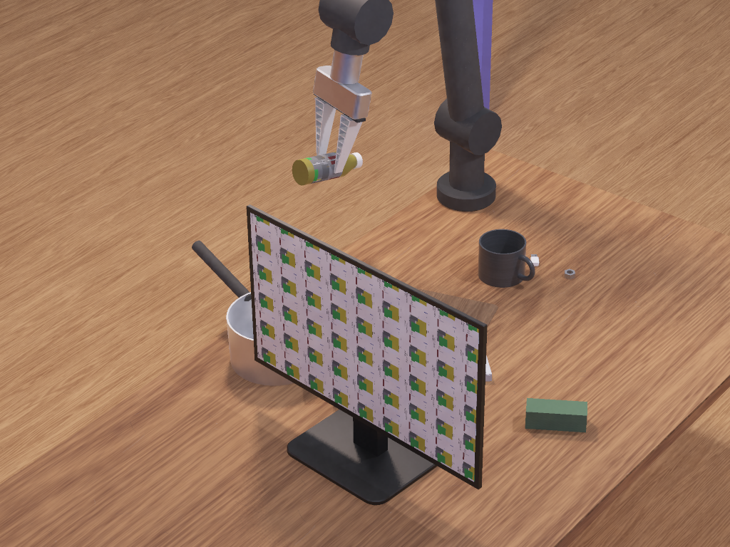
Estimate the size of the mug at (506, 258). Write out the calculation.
Physical size: about 9.5 cm
Endpoints: (478, 258), (528, 258)
Size in the image = 528 - 478 = 50 px
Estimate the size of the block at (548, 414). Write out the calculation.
Physical size: about 10.1 cm
Endpoints: (526, 413), (587, 417)
Size in the image = sqrt((587 - 526)^2 + (417 - 413)^2) = 61 px
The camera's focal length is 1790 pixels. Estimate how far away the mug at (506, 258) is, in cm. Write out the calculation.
Distance = focal length * physical size / size in the image = 1790 * 9.5 / 50 = 340.1 cm
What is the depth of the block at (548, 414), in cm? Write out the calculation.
Distance = focal length * physical size / size in the image = 1790 * 10.1 / 61 = 296.4 cm
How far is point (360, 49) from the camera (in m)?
3.215
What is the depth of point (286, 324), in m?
2.968
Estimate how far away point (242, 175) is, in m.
5.010
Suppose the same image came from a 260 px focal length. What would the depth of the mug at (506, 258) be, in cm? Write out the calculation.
Distance = focal length * physical size / size in the image = 260 * 9.5 / 50 = 49.4 cm
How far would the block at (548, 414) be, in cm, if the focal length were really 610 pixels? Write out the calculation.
Distance = focal length * physical size / size in the image = 610 * 10.1 / 61 = 101.0 cm
